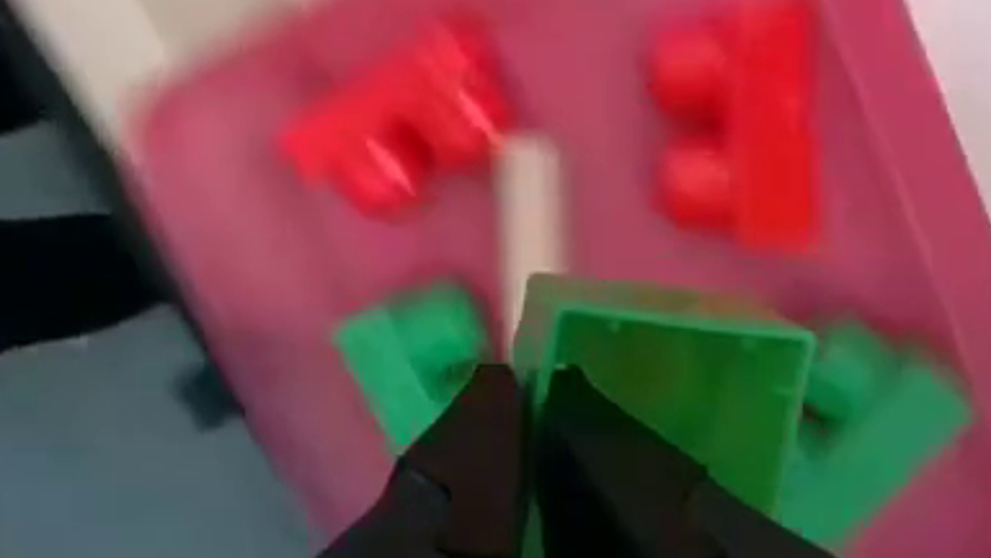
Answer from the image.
> gripper aperture needed for the red block at (414,122)?
1.4 in
> Straight-line distance, the green block at (414,342) to the red block at (414,122)?
2.7 in
> Quick one: depth of the red block at (414,122)?
9.4 in
> Estimate the actual length of the red block at (414,122).
2.4 in
